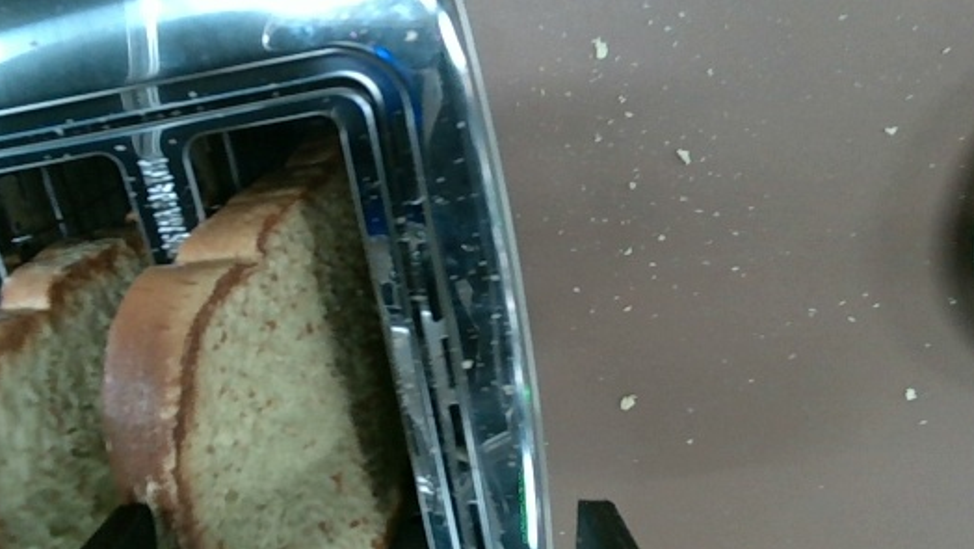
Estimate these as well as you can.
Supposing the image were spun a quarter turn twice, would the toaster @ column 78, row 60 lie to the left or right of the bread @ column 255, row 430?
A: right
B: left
A
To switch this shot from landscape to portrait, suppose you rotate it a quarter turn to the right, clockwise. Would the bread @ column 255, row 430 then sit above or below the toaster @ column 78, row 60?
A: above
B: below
B
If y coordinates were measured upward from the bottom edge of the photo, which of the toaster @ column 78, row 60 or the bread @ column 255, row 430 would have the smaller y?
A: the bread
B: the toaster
A
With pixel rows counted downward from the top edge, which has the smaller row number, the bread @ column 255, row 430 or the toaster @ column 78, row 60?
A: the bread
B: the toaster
B
